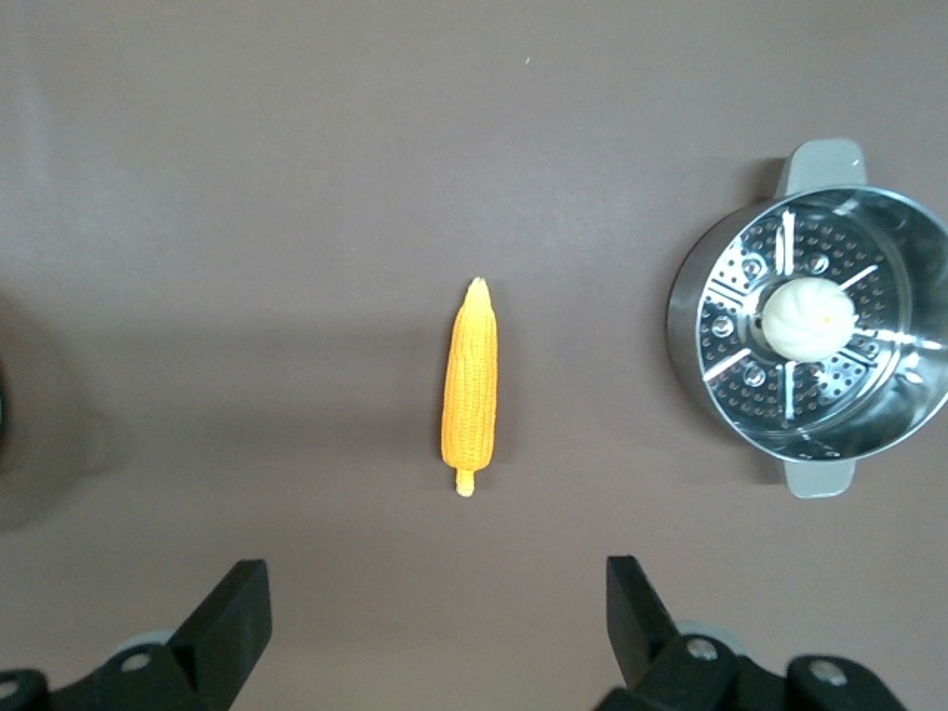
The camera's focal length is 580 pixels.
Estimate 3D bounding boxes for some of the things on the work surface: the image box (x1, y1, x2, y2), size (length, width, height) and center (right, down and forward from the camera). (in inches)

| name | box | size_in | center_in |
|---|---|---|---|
| yellow corn cob | [441, 277, 498, 496] | [8.1, 1.9, 1.6] | [-0.1, 1.4, 21.5] |

